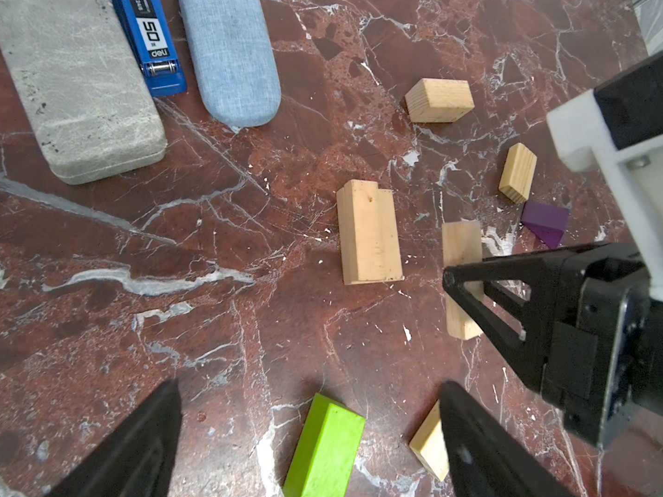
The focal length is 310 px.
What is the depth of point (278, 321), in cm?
23.6
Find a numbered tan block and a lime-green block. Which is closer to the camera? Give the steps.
Numbered tan block: at (437, 99), depth ≈ 30.5 cm
Lime-green block: at (317, 482), depth ≈ 19.6 cm
Depths: 19.6 < 30.5
Closer: lime-green block
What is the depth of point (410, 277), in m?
0.285
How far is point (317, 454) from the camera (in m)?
0.199
